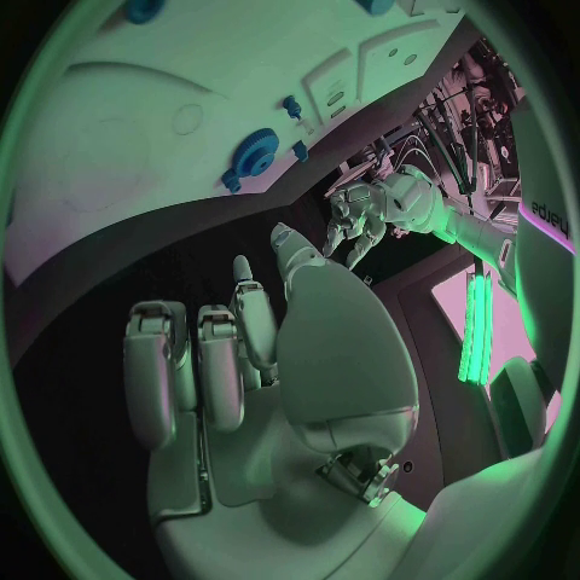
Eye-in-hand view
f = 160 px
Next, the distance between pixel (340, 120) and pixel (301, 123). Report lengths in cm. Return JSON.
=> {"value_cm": 9.2}
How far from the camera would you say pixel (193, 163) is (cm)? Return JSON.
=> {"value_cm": 12.3}
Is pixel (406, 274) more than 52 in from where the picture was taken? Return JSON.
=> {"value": true}
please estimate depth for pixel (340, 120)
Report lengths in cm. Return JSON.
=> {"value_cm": 20.7}
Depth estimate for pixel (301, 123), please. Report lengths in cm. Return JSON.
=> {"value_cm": 17.4}
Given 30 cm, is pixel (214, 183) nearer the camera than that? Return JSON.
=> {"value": true}
